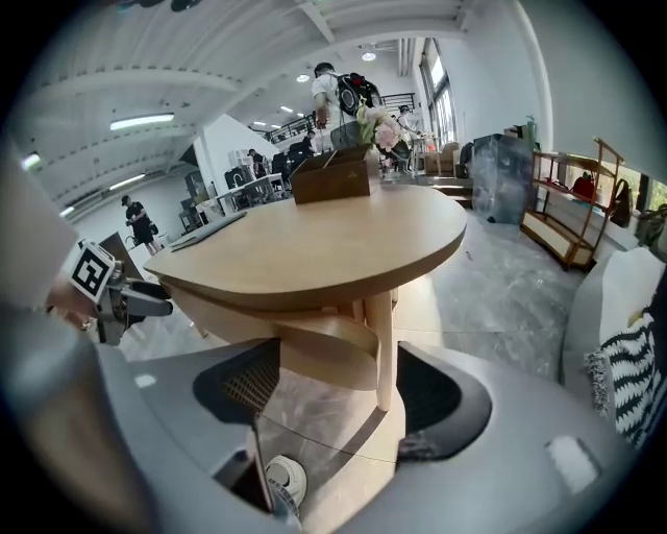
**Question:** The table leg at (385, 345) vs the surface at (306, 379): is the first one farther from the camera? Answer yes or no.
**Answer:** No

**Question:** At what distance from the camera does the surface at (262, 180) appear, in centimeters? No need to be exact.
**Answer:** Approximately 246 cm

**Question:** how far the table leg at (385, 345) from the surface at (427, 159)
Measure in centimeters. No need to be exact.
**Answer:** Approximately 357 cm

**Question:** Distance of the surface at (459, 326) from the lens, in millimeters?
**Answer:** Approximately 447 mm

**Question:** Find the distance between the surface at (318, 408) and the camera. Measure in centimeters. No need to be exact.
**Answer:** Approximately 34 cm

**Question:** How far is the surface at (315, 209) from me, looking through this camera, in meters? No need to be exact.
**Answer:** Approximately 0.27 m

